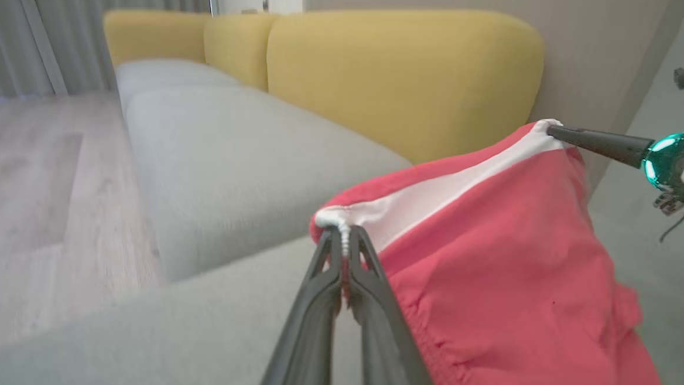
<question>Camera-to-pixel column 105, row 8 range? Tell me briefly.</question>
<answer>251 cm or so.</answer>
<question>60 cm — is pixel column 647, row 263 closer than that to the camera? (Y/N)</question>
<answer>Y</answer>
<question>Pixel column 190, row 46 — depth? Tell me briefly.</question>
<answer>The depth is 224 cm.</answer>
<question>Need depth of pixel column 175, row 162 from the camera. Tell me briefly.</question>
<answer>Depth: 59 cm.</answer>
